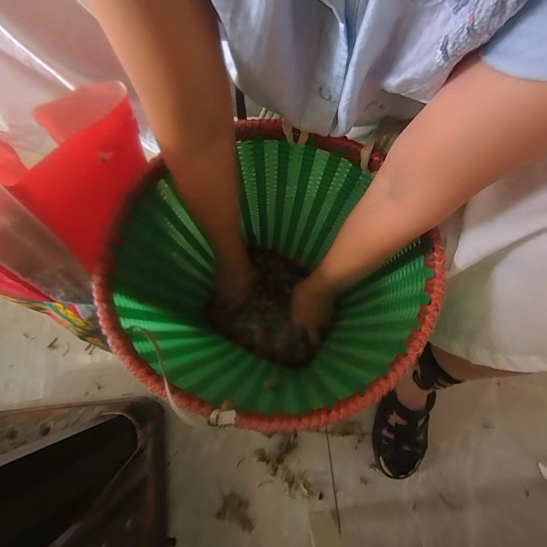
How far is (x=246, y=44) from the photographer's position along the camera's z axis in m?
0.18

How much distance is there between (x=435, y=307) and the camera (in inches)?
10.48

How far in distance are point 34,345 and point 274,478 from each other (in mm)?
543

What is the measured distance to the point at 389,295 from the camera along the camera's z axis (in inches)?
14.49

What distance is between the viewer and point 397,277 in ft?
1.18

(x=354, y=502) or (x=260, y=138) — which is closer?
(x=260, y=138)

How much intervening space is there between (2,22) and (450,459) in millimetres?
844

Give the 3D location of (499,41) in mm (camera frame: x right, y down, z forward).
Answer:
(106, -109, 136)

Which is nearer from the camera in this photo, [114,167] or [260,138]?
[114,167]

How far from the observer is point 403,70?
17.6 centimetres

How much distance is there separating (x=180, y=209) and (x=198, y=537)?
0.56 meters

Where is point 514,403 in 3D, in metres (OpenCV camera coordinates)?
(0.458, 0.248, 0.549)

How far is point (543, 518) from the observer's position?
485 mm

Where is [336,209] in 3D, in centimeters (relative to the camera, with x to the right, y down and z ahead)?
(9.0, -9.1, 41.3)

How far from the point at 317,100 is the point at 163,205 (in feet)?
0.72

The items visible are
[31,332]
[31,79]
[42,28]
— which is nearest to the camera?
[42,28]

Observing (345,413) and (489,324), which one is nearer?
(345,413)

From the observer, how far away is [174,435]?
0.54 meters

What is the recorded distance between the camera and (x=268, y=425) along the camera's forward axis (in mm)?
248

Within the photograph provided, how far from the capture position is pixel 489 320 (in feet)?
0.93

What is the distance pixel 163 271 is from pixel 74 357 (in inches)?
13.61

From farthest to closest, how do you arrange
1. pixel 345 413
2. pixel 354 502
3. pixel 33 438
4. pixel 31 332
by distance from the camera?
pixel 31 332 > pixel 354 502 > pixel 33 438 > pixel 345 413

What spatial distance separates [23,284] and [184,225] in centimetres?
19.6
